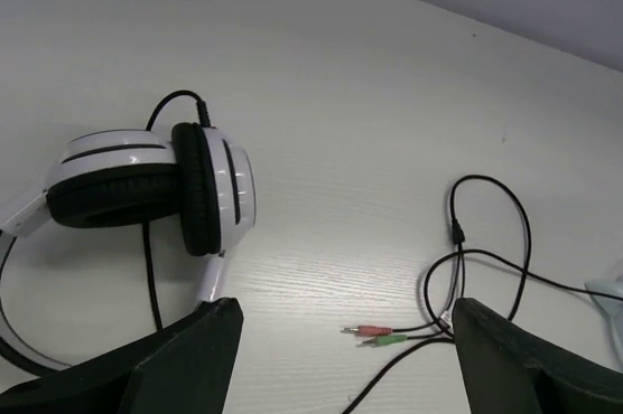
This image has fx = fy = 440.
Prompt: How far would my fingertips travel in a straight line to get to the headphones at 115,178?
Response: About 211mm.

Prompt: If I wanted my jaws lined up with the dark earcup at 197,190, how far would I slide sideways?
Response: Left: 104mm.

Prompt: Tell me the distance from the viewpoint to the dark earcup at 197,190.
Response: About 295mm.

